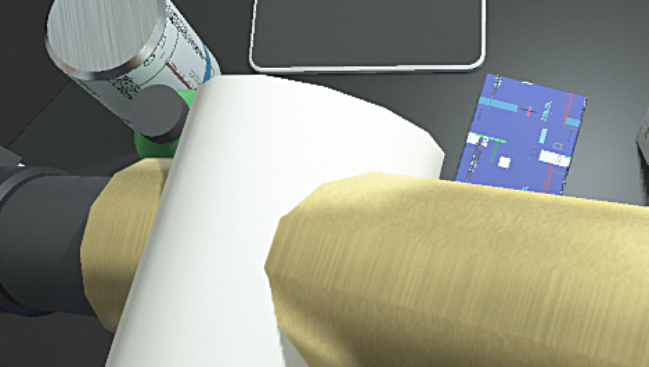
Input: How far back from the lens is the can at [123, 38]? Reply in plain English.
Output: The can at [123, 38] has a depth from the camera of 51.3 centimeters.
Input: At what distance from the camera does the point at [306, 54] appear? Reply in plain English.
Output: The camera is separated from the point at [306, 54] by 60.1 centimeters.
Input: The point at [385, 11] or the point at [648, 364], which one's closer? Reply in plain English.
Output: Of the point at [648, 364] and the point at [385, 11], the one in front from the camera's view is the point at [648, 364].
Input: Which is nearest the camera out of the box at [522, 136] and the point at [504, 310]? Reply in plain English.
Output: For the box at [522, 136] versus the point at [504, 310], closer to the camera is the point at [504, 310].
